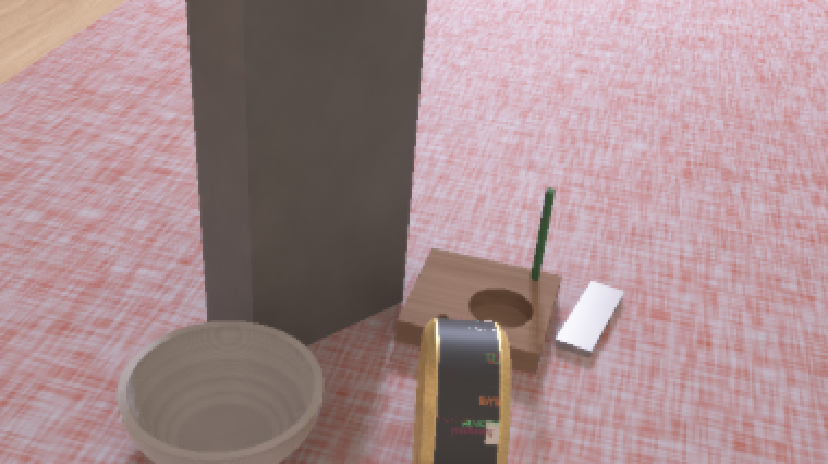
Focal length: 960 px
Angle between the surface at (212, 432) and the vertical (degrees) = 90
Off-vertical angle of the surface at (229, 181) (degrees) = 0
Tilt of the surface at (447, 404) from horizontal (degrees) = 40
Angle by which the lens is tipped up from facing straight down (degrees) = 57
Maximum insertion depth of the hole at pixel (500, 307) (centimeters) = 1.1
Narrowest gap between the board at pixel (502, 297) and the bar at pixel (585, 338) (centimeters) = 0.5
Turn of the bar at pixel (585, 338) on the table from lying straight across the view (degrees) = 63
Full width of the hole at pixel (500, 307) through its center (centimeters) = 3.6
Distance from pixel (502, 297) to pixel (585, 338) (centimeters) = 5.3
